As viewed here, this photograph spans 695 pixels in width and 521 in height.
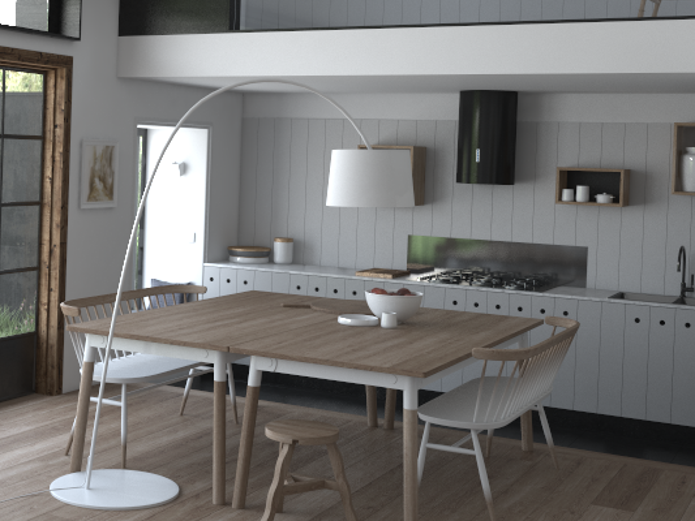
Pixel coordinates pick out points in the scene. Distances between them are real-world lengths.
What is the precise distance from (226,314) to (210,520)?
4.75ft

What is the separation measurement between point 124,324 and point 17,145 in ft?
6.47

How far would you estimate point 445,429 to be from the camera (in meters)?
7.28

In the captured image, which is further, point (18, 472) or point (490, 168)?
point (490, 168)

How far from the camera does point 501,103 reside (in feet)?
27.6

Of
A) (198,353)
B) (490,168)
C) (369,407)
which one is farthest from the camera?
(490,168)

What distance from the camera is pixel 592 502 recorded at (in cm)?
594

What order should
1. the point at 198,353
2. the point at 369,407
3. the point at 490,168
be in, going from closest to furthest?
the point at 198,353, the point at 369,407, the point at 490,168

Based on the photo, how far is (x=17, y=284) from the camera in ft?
23.9

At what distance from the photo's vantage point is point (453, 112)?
895cm

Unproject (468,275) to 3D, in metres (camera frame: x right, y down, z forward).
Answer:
(0.90, 0.11, 8.99)

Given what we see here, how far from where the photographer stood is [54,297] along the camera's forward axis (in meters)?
7.46

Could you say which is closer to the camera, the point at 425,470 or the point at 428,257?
the point at 425,470

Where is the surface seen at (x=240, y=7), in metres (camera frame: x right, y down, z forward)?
(-0.71, -1.68, 7.54)

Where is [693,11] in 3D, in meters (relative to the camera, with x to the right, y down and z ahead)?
(1.85, -1.36, 6.50)

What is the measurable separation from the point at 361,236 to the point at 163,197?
64.5 inches

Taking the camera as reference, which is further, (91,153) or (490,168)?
(490,168)

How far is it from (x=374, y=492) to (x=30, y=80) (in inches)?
136

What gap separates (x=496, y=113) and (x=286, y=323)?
3.00 meters

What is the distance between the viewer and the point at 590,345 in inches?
319

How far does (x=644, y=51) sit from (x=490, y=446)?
233cm

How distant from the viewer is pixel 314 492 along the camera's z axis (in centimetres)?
575

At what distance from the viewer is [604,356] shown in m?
8.08
